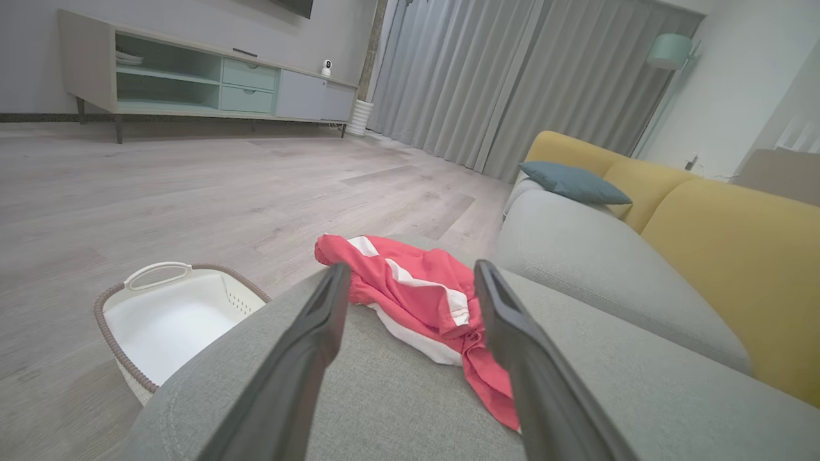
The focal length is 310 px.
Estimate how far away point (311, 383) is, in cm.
7.1
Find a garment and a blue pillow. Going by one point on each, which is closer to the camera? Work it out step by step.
Garment: at (411, 282), depth ≈ 33.1 cm
Blue pillow: at (573, 183), depth ≈ 166.2 cm
Comparison: 33.1 < 166.2
Answer: garment
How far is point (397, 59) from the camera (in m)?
3.728
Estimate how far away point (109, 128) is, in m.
1.529
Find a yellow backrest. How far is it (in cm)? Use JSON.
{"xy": [733, 234], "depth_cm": 90.3}
